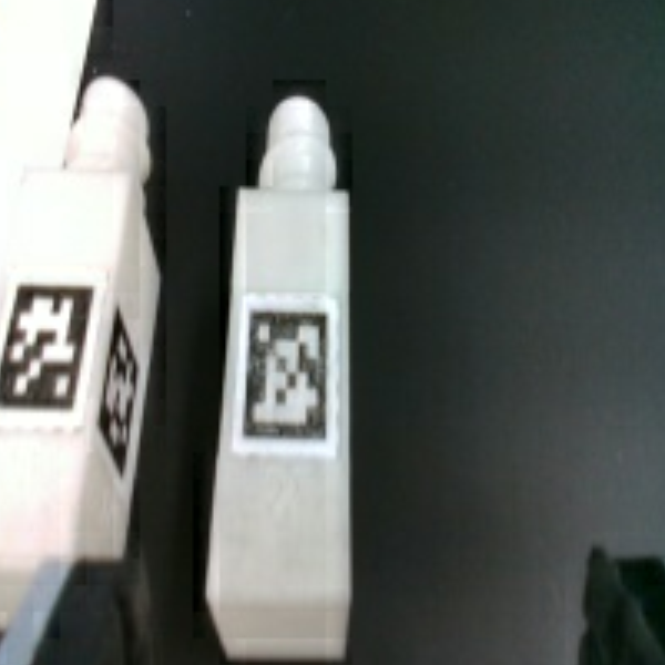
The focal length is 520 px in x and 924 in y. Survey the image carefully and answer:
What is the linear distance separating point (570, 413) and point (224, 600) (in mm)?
106

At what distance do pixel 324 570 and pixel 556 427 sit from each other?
0.273 feet

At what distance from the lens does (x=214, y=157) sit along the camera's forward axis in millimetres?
183

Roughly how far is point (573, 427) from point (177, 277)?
12.3 centimetres

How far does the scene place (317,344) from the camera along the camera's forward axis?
4.79 inches

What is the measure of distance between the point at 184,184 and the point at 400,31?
3.50 inches

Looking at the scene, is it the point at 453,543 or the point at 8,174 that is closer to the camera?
the point at 453,543

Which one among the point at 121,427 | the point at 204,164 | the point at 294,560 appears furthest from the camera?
the point at 204,164

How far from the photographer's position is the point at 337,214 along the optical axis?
134mm

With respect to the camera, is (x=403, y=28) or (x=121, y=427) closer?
(x=121, y=427)

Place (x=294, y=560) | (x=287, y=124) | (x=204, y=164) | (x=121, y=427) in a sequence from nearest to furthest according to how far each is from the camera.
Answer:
(x=294, y=560) → (x=121, y=427) → (x=287, y=124) → (x=204, y=164)

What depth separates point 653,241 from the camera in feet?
0.57

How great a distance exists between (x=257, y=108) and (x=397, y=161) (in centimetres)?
5.2

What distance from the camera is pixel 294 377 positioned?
119mm

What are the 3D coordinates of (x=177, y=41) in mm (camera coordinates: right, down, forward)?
(-59, -62, 199)

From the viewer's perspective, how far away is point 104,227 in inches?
5.23

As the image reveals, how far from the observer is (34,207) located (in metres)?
0.14

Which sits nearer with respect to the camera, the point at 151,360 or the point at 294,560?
the point at 294,560

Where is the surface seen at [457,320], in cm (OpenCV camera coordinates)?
(3.9, -0.2, 16.5)

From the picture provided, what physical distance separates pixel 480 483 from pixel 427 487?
1.5cm

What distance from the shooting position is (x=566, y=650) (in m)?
0.14

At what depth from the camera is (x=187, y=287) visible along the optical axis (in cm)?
16.7

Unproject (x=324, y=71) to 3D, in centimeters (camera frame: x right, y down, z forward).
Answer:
(-0.3, -5.5, 19.6)
